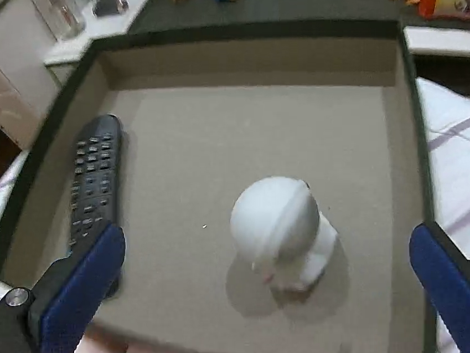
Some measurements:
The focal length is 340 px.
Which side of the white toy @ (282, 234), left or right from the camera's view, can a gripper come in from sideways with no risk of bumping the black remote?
right
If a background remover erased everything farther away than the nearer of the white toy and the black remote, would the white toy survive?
yes
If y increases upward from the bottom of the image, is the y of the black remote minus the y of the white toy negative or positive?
positive
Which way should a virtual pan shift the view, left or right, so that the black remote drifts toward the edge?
right
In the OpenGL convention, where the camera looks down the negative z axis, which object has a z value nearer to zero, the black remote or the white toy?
the white toy
